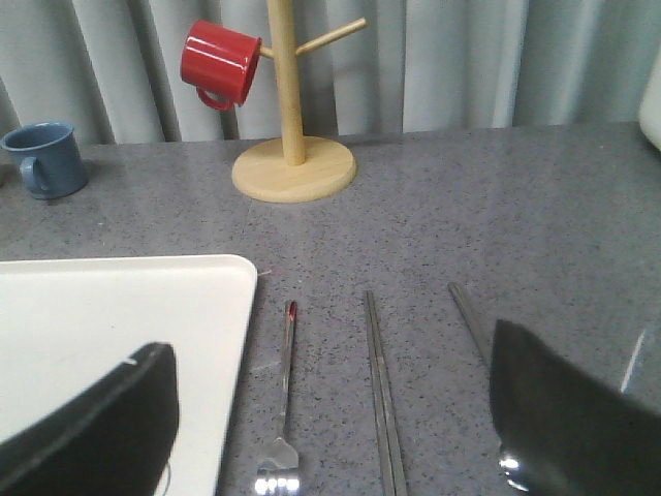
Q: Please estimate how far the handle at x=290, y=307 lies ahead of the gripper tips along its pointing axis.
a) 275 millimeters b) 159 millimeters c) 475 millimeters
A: a
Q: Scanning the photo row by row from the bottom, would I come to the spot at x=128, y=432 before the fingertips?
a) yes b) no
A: a
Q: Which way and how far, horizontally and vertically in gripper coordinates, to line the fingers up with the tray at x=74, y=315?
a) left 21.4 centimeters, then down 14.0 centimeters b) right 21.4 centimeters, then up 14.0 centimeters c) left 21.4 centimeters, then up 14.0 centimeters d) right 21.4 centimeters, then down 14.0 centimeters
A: a
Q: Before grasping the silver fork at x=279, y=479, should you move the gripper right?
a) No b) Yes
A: a
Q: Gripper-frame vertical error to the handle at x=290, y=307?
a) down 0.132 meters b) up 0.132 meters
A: a
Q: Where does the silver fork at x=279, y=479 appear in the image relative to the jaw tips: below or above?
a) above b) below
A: b
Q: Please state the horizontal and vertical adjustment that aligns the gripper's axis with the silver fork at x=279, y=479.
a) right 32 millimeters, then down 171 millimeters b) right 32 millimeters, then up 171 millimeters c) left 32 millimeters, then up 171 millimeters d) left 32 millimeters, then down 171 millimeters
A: d
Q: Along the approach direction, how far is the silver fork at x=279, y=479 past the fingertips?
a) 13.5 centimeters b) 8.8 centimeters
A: a
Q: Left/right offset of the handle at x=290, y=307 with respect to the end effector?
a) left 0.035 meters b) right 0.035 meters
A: a
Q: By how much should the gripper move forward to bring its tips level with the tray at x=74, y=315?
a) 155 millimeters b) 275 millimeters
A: b
